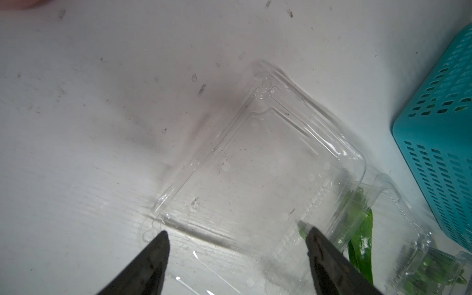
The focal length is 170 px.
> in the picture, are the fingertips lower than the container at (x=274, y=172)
Yes.
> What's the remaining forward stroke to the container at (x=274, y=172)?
80 mm ahead.
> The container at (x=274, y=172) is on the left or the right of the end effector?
Right, as far as I can tell.
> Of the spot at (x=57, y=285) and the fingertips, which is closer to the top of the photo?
The fingertips are nearer the top of the photo than the spot at (x=57, y=285).
